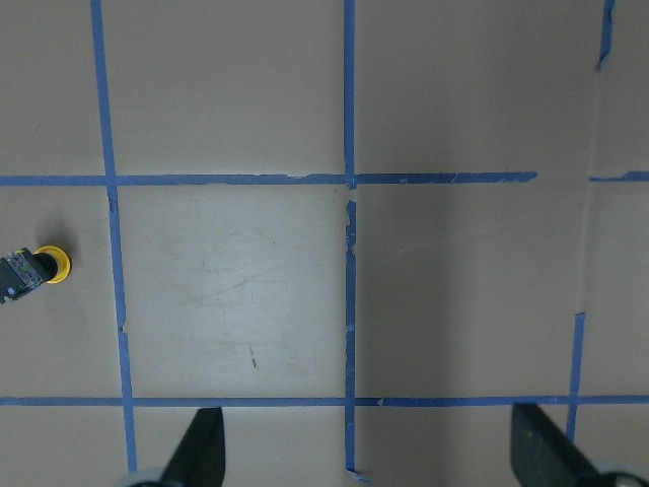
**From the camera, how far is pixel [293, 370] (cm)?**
50.4cm.

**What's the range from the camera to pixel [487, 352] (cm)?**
49.9cm.

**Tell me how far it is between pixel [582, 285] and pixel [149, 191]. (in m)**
0.453m.

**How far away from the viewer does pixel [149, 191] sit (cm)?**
47.3cm.

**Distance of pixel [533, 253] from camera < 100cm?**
Yes.

